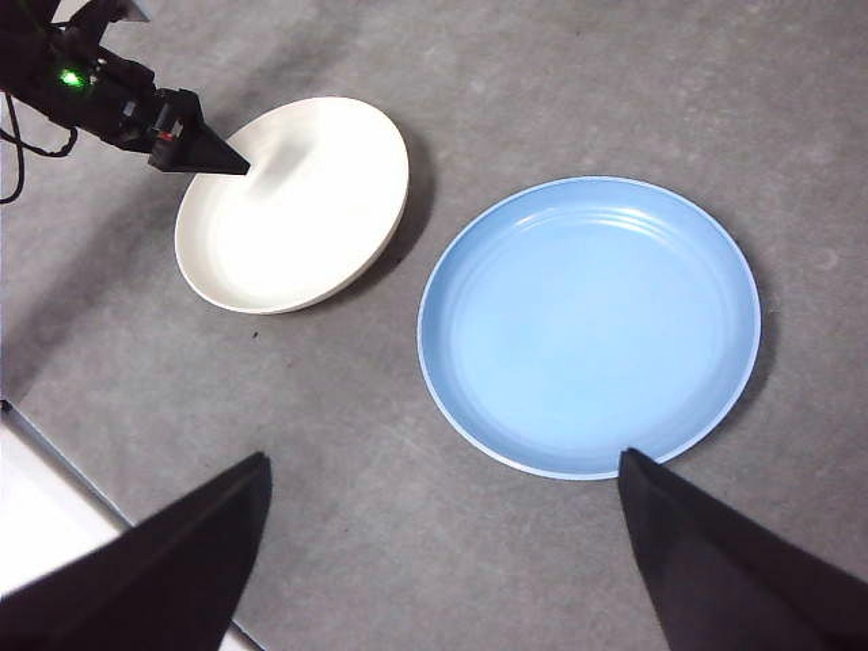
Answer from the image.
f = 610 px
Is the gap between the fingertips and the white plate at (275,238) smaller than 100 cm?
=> Yes.
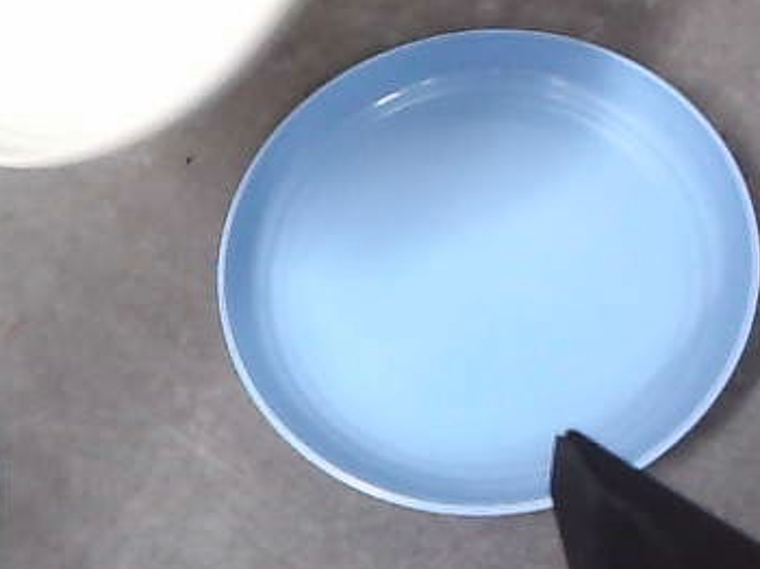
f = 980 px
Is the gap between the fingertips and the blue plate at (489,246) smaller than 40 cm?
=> Yes.
